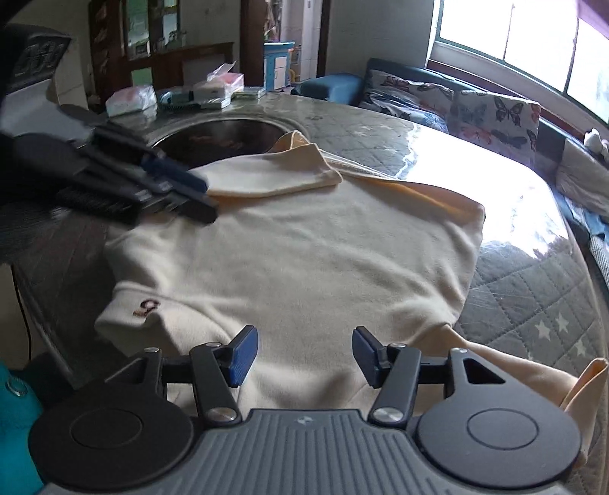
Which sits further from the lens, the spot at (225, 221) or the spot at (485, 98)?

The spot at (485, 98)

Camera-wise, the spot at (366, 69) or the spot at (410, 189), which is closer?

The spot at (410, 189)

Depth to the spot at (150, 168), please. (Unit: meters)

0.190 meters

Let me know the depth of the spot at (536, 171). (Unit: meters)

1.355 meters

What distance separates the spot at (244, 399) from the camera? (Unit: meters)

0.142 meters

Distance of the spot at (150, 168) relative to the spot at (485, 98)? (Unit: meters)

1.999 meters

